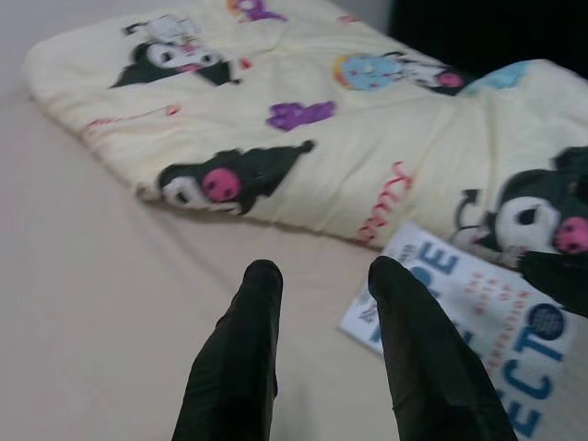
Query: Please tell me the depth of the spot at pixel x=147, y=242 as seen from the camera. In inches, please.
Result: 19 inches from the camera.
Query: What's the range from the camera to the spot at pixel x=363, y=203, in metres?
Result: 0.43 metres from the camera.
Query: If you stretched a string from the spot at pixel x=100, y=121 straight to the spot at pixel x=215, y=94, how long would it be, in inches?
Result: roughly 7 inches
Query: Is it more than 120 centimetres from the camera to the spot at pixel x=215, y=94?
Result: no
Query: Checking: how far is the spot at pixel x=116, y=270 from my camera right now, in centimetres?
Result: The depth is 45 centimetres.
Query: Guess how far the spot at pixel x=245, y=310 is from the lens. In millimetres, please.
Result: I'd say 79 millimetres.
